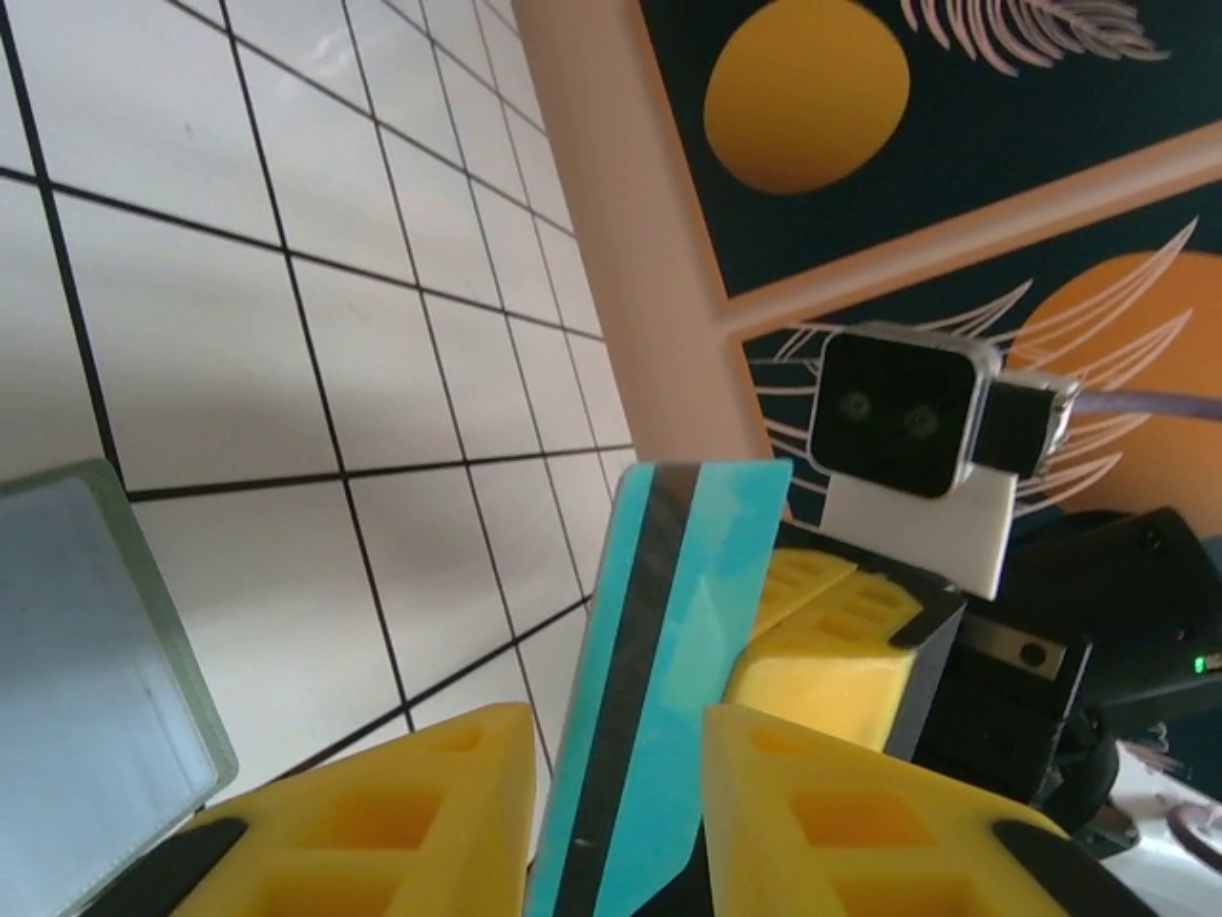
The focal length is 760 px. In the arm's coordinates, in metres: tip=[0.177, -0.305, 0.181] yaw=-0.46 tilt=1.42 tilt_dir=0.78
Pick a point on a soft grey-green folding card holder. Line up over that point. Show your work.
Soft grey-green folding card holder: pixel (111, 736)
Where the gripper would land: left of the image
Gap right in the image ≈ 0.035 m
Gap up in the image ≈ 0.041 m
Image right, in the arm's axes = (cos(yaw), sin(yaw)) = (cos(-0.46), sin(-0.46)) = (0.896, -0.444)
Image up, in the arm's axes = (-sin(yaw), cos(yaw)) = (0.444, 0.896)
Move = gap right * image right + gap up * image up = 0.035 * (0.896, -0.444) + 0.041 * (0.444, 0.896) = (0.050, 0.021) m
Goal = tip + move = (0.177, -0.305) + (0.050, 0.021) = (0.227, -0.284) m
Distance to move = sqrt(0.050^2 + 0.021^2) = 0.054 m
Lined up already (within 0.02 m)? 0.054 >= 0.02, so no
